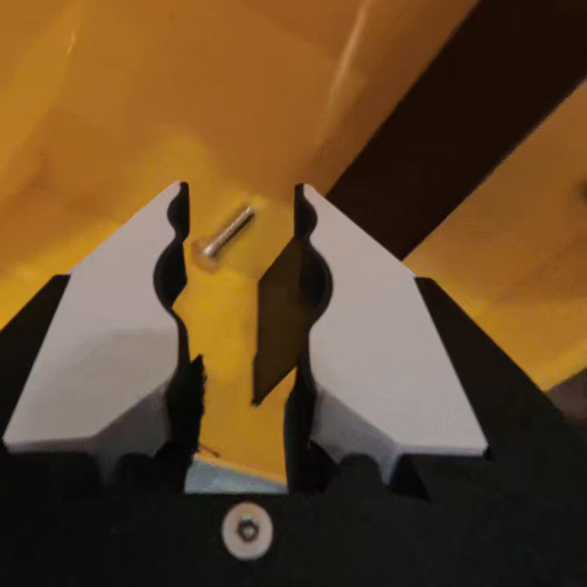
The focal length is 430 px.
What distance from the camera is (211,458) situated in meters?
0.177

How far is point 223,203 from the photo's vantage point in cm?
21.2

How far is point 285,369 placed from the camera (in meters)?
0.183

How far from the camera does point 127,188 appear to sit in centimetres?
20.1

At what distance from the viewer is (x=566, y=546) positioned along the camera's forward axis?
0.062 m

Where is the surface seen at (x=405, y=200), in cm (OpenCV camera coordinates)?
(3.8, -3.5, 15.3)

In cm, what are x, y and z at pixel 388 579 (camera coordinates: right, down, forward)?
(0.9, 2.9, 5.3)

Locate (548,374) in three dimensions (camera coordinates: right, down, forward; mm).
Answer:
(125, 36, 243)

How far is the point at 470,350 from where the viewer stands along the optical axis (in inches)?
3.31

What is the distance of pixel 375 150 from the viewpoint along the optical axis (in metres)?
0.185

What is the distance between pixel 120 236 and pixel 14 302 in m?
0.092

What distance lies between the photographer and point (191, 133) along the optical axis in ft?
0.604

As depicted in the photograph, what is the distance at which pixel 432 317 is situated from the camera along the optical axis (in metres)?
0.089
